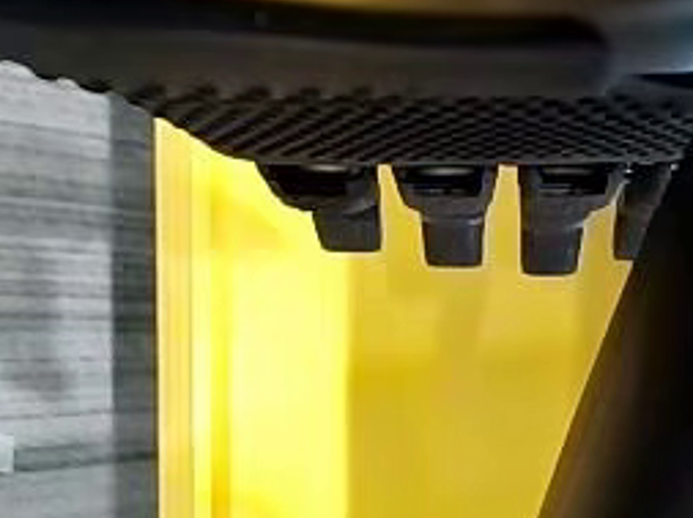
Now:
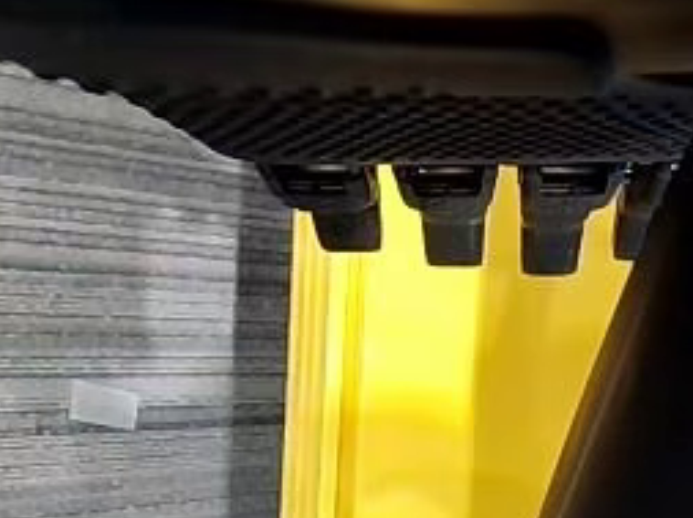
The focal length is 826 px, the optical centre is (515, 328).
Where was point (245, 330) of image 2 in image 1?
[123, 366]
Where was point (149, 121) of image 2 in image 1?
[13, 165]
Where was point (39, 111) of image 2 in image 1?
out of view
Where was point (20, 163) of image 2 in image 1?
out of view
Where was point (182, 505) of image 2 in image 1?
out of view
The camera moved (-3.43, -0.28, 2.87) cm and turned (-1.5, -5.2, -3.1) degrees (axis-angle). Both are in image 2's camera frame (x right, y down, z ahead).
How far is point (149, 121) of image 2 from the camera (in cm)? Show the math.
In image 1: (13, 165)
Lens distortion: small
Without the rotation = (13, 165) rotated by (1.5, 5.2, 3.1) degrees = (118, 127)
Parallax in x = 118 - 149 = -31 px
Pixels from centre = 118 - 515 = -397 px
Depth = (focal length * move right - pixels from centre * move ahead) / parallax = (826 * (-3.43) - (-397) * 2.87) / (-31) = (-2833.18 - (-1139.39)) / (-31) = -1693.79 / (-31) = 54.6 cm
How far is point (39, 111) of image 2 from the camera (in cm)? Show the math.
In image 1: out of view, so can't triangulate
Depth by eye ≈ 52.3 cm
